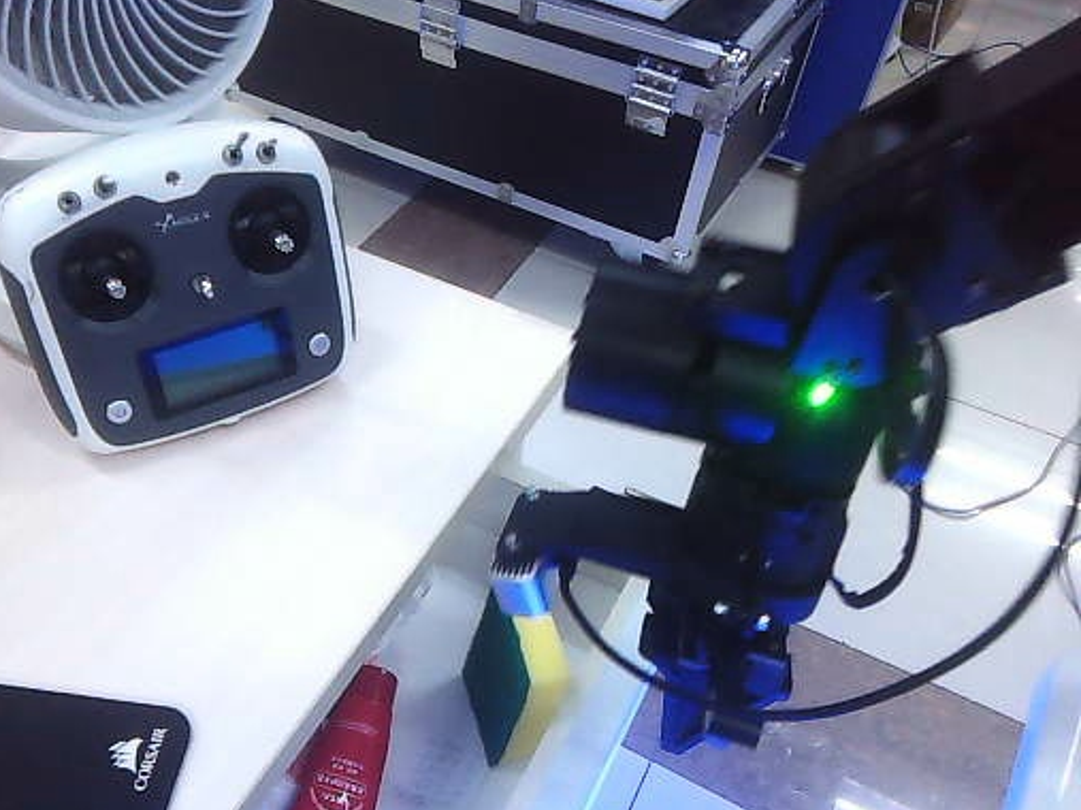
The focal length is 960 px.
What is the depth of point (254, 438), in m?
0.562
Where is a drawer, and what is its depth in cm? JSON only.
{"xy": [583, 798], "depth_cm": 46.0}
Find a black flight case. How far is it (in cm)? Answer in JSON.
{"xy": [568, 75], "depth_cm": 167.4}
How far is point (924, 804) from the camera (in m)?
1.226
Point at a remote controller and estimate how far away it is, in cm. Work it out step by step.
Pixel: (188, 284)
Edges: (20, 325), (341, 232)
Size in pixels = √((341 − 20)² + (325 − 232)²) = 334 px
Real size ≈ 17.5 cm
Depth = focal length × real size ÷ size in pixels = 960 × 17.5 ÷ 334 = 50.3 cm
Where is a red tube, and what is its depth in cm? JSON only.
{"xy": [340, 768], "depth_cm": 57.6}
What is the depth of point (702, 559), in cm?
37.0
